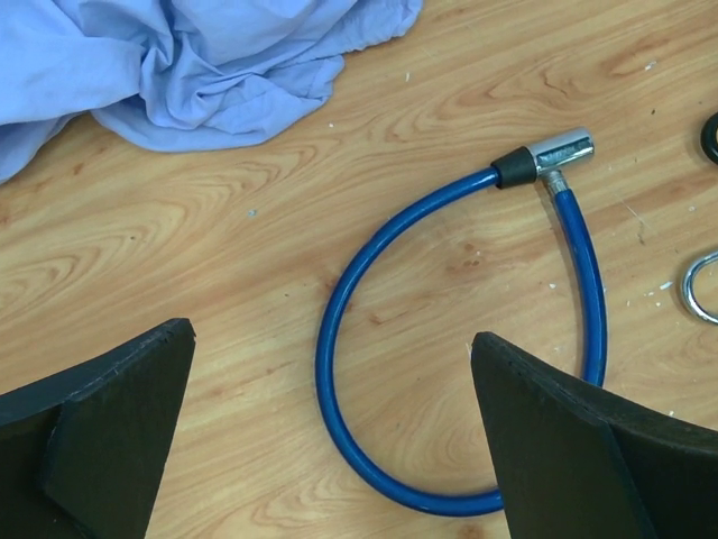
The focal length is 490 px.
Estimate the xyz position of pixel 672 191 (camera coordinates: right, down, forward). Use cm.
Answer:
(20.5, -5.1, 32.7)

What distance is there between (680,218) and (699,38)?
0.130 meters

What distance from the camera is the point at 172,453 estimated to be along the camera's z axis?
1.009 feet

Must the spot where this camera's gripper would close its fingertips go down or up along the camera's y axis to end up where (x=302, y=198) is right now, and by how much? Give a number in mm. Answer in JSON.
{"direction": "up", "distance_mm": 69}

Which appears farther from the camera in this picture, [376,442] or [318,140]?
[318,140]

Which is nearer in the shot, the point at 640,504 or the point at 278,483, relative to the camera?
the point at 640,504

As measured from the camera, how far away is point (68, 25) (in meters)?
0.266

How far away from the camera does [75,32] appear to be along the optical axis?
0.267 metres

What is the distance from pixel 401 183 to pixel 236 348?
0.157 meters

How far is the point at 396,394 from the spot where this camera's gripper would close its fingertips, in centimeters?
17.5

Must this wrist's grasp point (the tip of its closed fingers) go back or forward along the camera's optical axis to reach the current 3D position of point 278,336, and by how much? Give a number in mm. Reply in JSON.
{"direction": "forward", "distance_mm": 170}

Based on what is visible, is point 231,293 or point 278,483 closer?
point 278,483

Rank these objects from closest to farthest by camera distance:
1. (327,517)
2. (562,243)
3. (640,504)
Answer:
1. (640,504)
2. (327,517)
3. (562,243)

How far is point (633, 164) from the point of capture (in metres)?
0.331

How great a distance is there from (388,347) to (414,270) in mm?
54

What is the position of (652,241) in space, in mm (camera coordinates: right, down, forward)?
(189, -18, 322)

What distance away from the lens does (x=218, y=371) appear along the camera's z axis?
0.316m

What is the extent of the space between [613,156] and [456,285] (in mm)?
138

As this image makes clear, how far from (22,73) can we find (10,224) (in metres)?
0.127

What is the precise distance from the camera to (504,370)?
0.121 meters

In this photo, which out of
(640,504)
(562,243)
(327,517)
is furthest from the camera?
(562,243)

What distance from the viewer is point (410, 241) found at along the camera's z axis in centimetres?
32.7

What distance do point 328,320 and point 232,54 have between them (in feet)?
0.591

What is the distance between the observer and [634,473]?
7.0 cm

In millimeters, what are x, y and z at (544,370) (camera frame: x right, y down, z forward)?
(42, 23, 111)

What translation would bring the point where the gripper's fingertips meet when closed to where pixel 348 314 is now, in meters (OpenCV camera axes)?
(0.001, 0.010, 0.171)

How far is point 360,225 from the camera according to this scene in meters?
0.330
